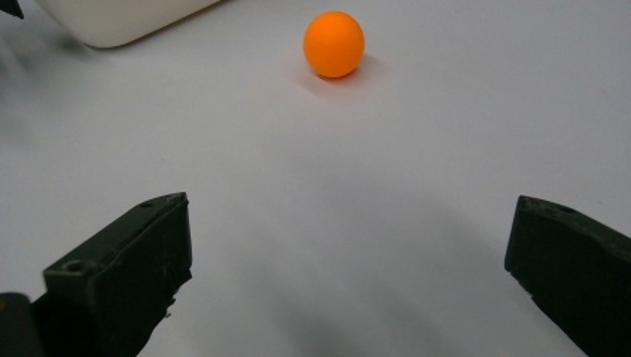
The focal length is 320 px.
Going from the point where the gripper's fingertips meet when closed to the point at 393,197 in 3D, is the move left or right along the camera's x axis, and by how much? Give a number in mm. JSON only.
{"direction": "right", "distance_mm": 30}

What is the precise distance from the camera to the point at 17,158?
20.1 cm

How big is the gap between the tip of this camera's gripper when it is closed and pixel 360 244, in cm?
4.3

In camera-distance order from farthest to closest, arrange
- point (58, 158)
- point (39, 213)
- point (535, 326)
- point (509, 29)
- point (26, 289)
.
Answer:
point (509, 29), point (58, 158), point (39, 213), point (26, 289), point (535, 326)

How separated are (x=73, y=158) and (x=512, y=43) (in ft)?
0.99

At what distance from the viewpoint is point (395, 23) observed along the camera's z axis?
0.852 ft

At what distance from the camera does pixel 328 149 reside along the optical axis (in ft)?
0.60

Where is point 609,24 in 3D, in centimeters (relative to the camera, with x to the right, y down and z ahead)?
(21.1, -11.0, 23.1)

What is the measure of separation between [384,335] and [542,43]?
0.23 metres

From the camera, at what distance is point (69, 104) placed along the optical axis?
0.23 m

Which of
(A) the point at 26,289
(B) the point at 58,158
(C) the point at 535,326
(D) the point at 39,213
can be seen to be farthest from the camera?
(B) the point at 58,158

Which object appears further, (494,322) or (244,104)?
(244,104)

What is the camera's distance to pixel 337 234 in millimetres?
150

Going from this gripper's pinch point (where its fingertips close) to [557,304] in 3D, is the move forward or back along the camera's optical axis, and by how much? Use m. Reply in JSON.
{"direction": "back", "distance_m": 0.036}

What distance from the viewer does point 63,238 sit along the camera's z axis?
0.16 m

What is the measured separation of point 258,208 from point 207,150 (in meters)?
0.06

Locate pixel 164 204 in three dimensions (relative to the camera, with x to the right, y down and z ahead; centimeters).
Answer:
(-3.2, 0.6, 6.9)

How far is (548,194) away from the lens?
0.15m

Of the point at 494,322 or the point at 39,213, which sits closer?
the point at 494,322

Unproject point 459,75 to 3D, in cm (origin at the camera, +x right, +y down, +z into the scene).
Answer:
(9.5, -6.8, 21.3)

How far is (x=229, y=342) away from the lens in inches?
4.95

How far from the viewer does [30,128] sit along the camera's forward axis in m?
0.22

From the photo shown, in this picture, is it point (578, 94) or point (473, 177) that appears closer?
point (473, 177)

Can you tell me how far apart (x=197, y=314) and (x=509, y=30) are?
0.906ft

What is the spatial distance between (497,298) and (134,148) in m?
0.21

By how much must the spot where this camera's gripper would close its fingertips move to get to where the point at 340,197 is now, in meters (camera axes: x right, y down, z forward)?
(0.004, 0.003, 0.050)

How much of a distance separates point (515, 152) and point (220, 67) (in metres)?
0.20
